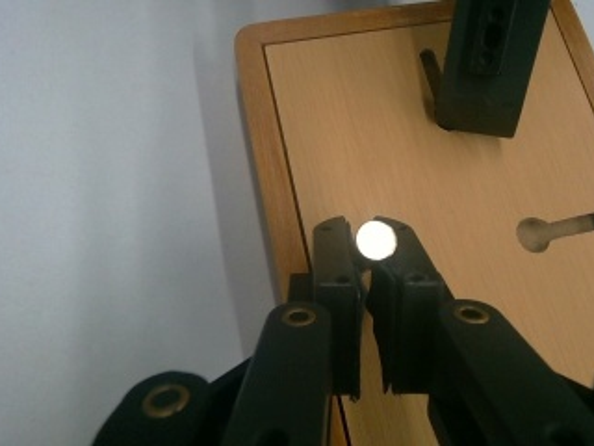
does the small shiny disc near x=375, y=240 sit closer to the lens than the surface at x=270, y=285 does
yes
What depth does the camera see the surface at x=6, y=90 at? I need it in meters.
About 0.111 meters.
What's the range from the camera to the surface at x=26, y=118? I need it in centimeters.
11.1 centimeters or so.
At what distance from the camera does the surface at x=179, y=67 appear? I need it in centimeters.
The surface at x=179, y=67 sits about 13.6 centimeters away.
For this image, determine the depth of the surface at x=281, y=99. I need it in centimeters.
Somewhere near 11.5 centimeters.
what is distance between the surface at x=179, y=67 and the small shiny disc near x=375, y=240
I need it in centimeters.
I'd say 9.2 centimeters.
